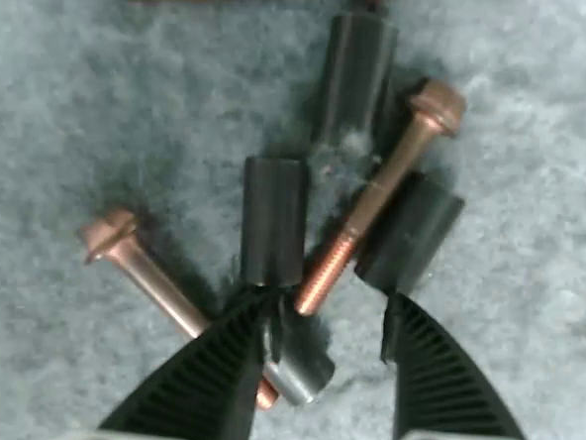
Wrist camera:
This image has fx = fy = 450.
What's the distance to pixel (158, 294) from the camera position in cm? 12.3 centimetres
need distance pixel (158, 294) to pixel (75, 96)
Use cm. 5.8 centimetres
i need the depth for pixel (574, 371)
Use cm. 13.7 centimetres
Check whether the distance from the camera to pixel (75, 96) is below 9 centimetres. no
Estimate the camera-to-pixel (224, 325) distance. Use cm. 10.4 centimetres
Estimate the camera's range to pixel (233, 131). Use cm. 12.5 centimetres
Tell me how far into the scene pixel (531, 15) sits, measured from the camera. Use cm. 12.1 centimetres
